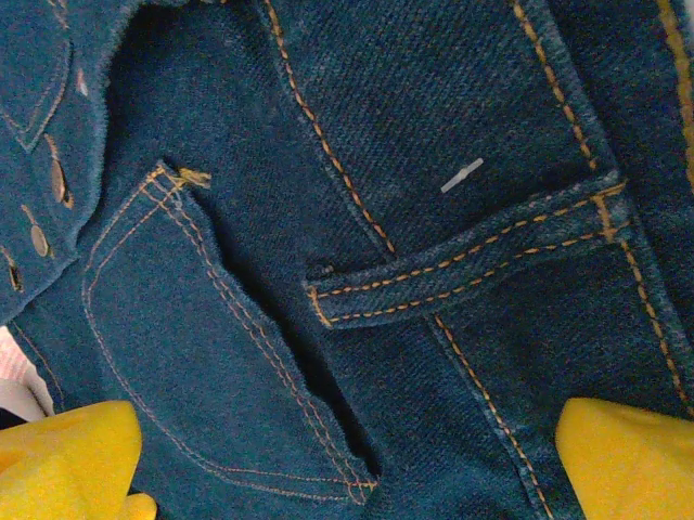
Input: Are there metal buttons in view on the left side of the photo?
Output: Yes, there are.
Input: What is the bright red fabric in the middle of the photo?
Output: The fabric in the middle is not red; it is blue denim.
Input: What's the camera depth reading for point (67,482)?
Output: 7 centimeters
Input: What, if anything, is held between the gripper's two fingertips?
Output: Nothing is held between the fingertips.
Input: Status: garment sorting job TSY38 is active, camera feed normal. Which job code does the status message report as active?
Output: TSY38
